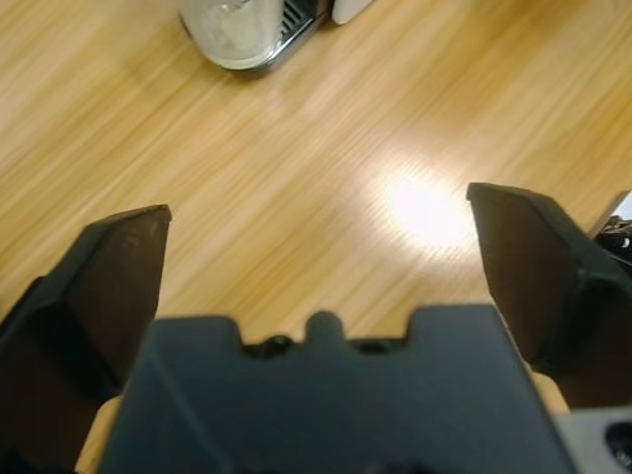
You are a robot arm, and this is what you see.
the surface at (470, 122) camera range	0.321 m
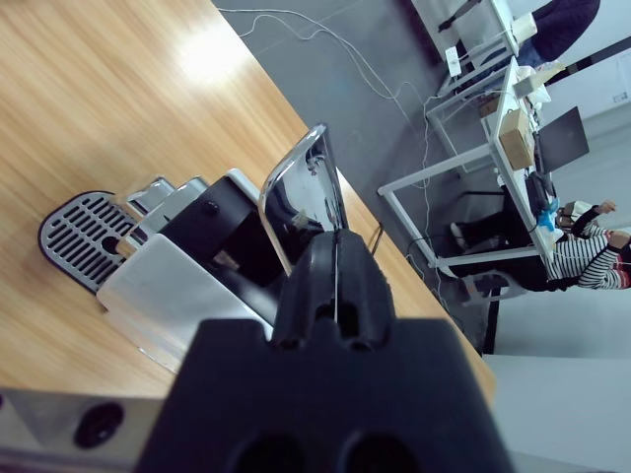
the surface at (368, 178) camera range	1.886 m
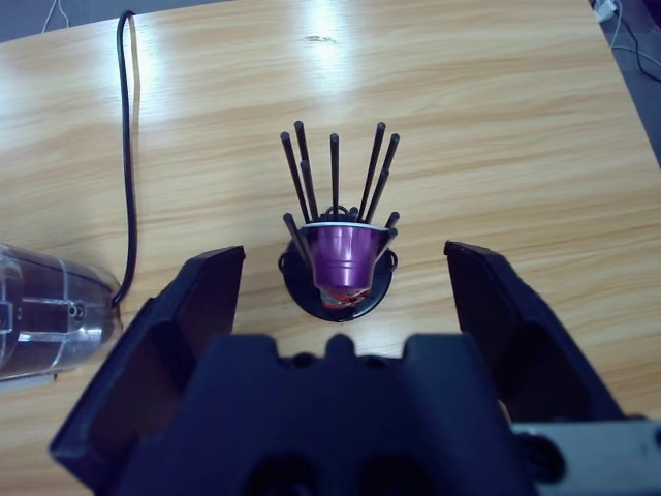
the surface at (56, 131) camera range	0.335 m
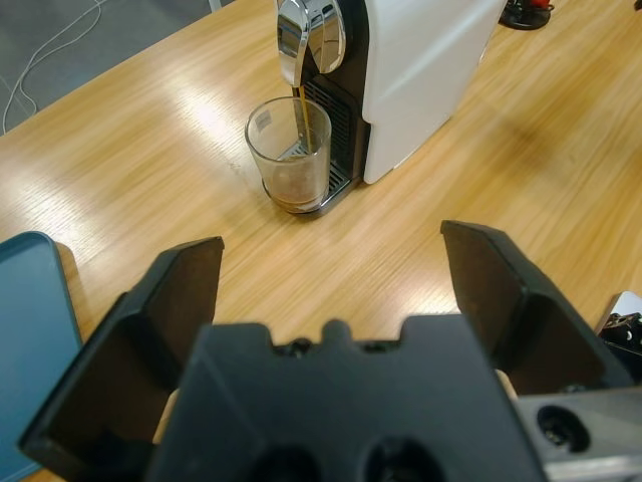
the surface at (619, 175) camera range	0.358 m
